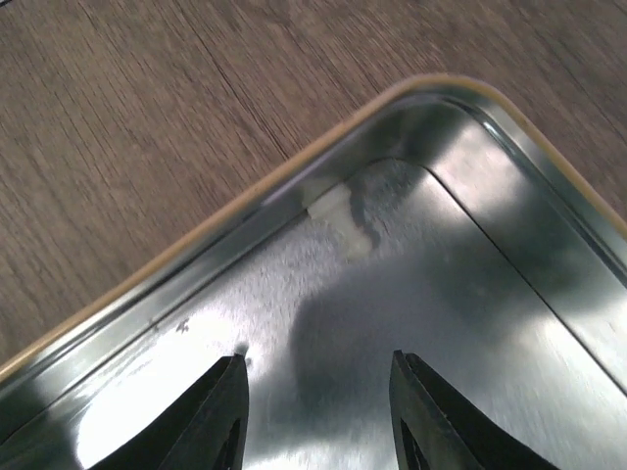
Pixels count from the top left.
For the surface at [320, 351] versus the surface at [523, 454], the deeper object is the surface at [320, 351].
Of the surface at [520, 177] and the surface at [535, 352], nearest the camera position is the surface at [520, 177].
The camera depth at the surface at [49, 59] is 15.0cm.
In this image, the depth of the surface at [402, 395] is roughly 8.8cm.
From the viewpoint of this photo, the surface at [395, 249] is 13.5cm away.
